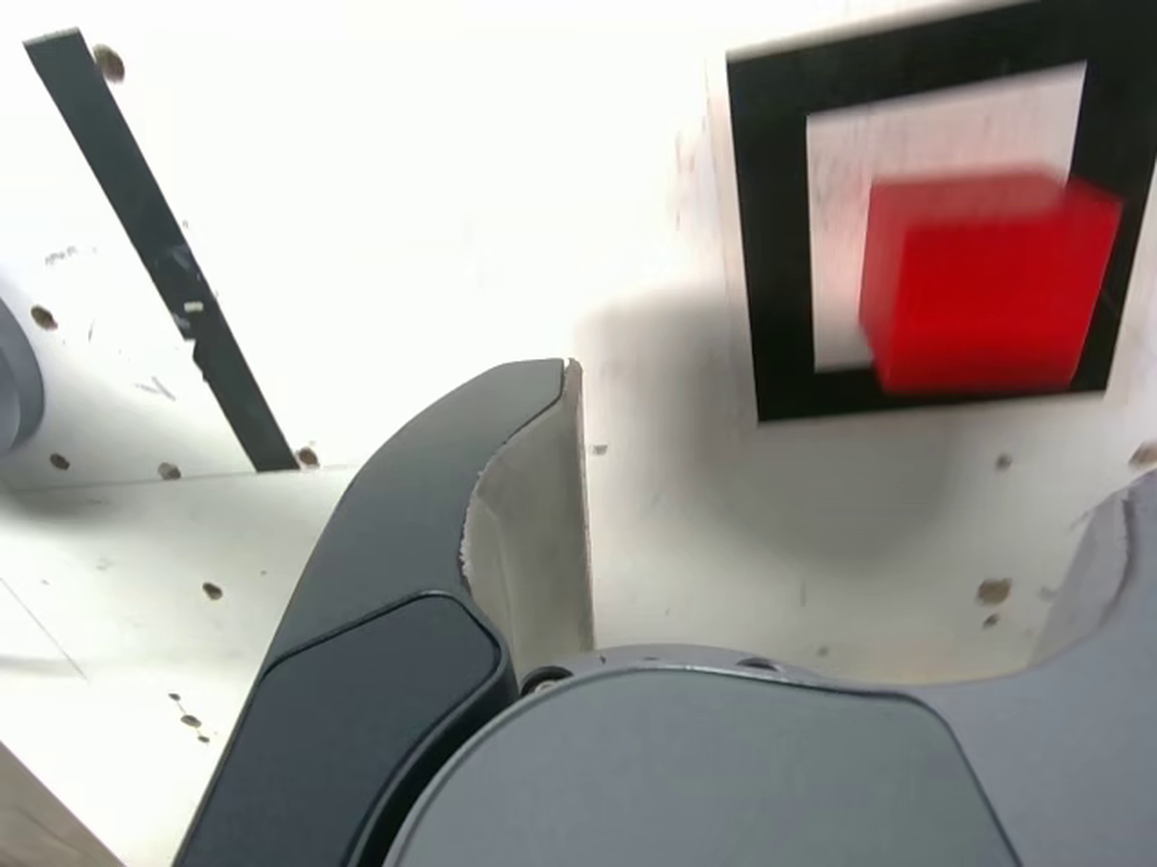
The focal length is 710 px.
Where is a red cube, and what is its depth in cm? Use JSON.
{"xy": [982, 262], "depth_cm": 14.9}
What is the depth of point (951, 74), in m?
0.165
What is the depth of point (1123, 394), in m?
0.200
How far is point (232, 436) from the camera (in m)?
0.265
